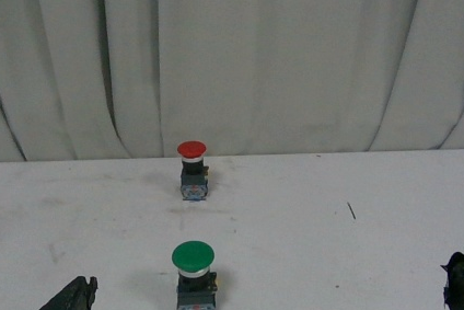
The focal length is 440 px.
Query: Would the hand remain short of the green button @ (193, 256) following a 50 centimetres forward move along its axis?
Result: No
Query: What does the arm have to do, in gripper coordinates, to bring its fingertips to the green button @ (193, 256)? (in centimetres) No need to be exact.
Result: Left: 3 centimetres, down: 19 centimetres, forward: 23 centimetres
